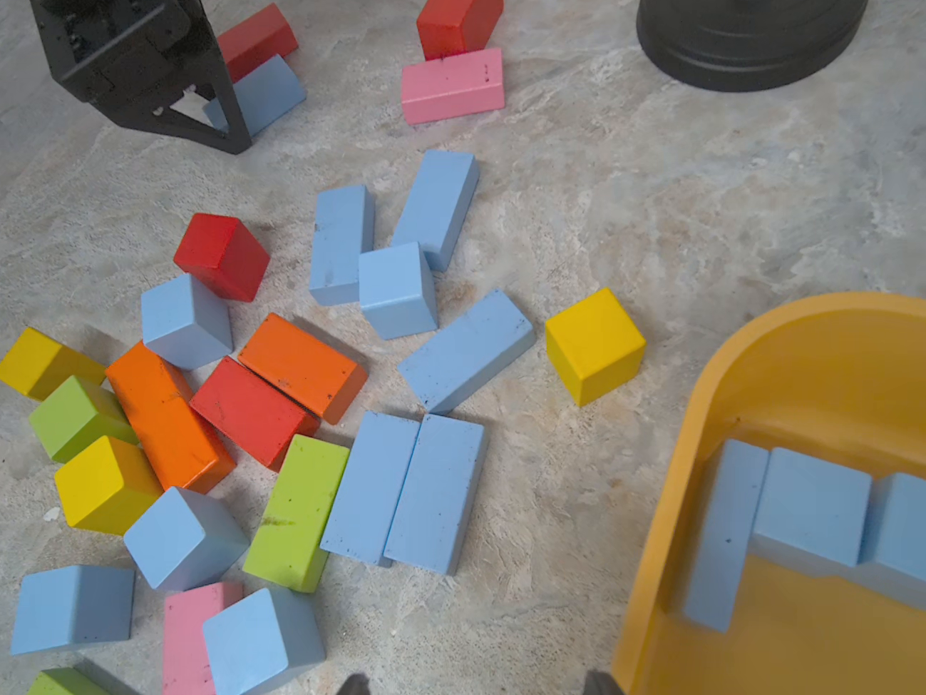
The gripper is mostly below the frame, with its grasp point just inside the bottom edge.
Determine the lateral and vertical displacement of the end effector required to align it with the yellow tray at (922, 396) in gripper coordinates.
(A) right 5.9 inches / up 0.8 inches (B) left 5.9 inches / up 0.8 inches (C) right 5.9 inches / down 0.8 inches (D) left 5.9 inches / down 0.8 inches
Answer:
(A) right 5.9 inches / up 0.8 inches
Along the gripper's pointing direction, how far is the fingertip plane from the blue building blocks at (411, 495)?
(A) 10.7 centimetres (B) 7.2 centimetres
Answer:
(A) 10.7 centimetres
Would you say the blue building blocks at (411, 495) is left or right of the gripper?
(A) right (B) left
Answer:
(B) left
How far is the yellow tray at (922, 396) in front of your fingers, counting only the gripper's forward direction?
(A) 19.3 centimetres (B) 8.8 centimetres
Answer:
(B) 8.8 centimetres
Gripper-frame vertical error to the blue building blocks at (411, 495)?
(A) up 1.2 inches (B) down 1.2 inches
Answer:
(B) down 1.2 inches
